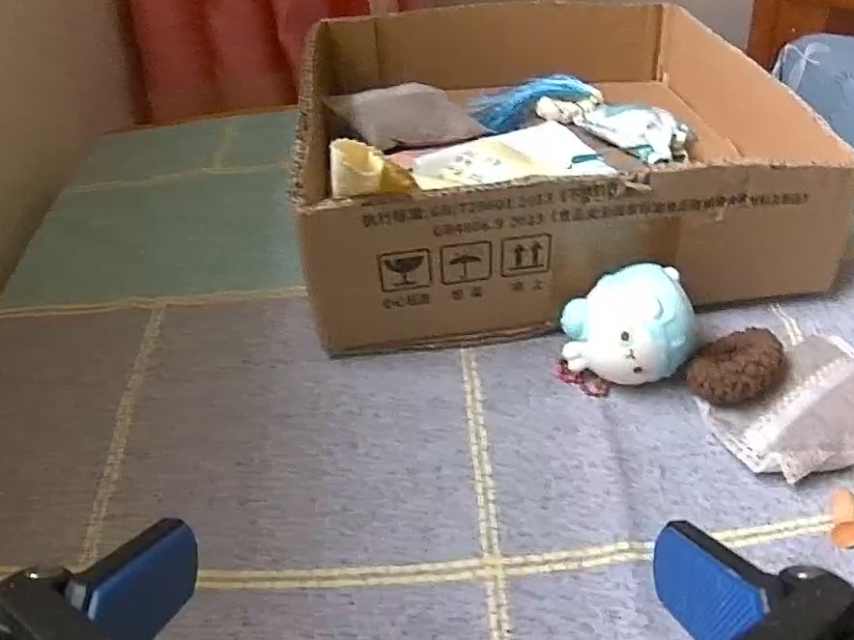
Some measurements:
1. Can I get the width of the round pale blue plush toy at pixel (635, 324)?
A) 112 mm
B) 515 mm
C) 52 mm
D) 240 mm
C)
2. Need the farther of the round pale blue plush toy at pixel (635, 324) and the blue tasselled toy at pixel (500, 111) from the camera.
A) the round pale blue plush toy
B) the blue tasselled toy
B)
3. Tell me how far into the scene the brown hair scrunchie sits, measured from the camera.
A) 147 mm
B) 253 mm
B)
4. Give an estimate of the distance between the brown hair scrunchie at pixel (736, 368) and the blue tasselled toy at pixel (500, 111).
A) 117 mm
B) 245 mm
B)
